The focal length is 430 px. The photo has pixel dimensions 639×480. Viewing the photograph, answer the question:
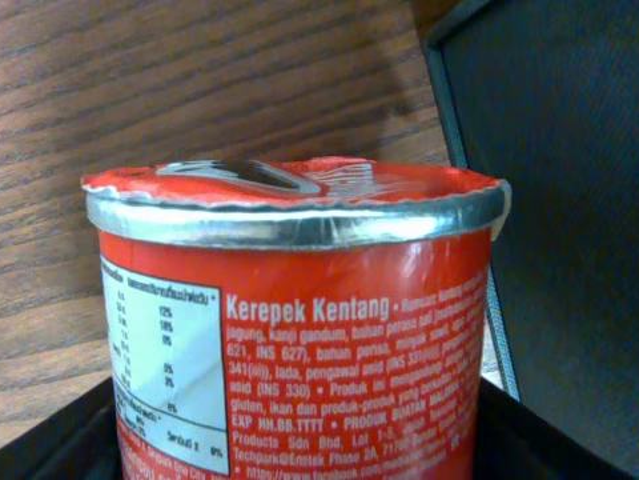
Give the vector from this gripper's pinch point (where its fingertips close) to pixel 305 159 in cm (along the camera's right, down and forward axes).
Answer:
(0.3, -5.4, 1.6)

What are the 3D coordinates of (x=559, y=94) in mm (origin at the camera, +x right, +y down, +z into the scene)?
(40, -24, 75)

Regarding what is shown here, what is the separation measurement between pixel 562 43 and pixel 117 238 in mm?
75

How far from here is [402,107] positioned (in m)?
0.11

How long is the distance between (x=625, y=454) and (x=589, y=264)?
0.127ft

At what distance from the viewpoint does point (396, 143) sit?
112 millimetres

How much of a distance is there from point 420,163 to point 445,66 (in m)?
0.02

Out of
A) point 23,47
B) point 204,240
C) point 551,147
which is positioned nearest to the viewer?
point 204,240

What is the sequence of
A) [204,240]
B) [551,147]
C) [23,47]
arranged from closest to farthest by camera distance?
[204,240]
[551,147]
[23,47]

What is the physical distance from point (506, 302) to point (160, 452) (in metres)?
0.09

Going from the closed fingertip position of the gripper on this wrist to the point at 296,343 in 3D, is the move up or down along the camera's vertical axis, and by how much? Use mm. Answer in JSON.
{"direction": "up", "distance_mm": 21}

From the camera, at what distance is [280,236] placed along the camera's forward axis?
0.05 meters

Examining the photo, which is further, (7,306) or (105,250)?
(7,306)

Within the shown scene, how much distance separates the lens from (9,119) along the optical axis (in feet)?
0.34

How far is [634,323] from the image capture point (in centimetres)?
7.4

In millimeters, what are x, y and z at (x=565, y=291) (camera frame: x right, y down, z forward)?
(49, 10, 89)

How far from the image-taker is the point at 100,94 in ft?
0.34

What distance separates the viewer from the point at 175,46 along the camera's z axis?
0.10 meters

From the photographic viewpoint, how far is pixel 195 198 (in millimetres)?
54

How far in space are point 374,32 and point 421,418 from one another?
0.09 metres

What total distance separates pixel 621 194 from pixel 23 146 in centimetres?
12.8

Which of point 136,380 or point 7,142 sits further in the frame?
point 7,142

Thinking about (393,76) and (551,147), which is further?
(393,76)

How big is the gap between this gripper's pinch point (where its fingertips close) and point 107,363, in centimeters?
5.8

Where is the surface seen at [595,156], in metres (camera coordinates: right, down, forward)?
(0.044, -0.013, 0.071)

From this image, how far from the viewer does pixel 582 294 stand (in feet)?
0.28

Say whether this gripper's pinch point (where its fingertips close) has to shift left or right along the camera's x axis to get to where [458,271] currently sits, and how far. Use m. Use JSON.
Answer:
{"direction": "right", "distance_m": 0.026}
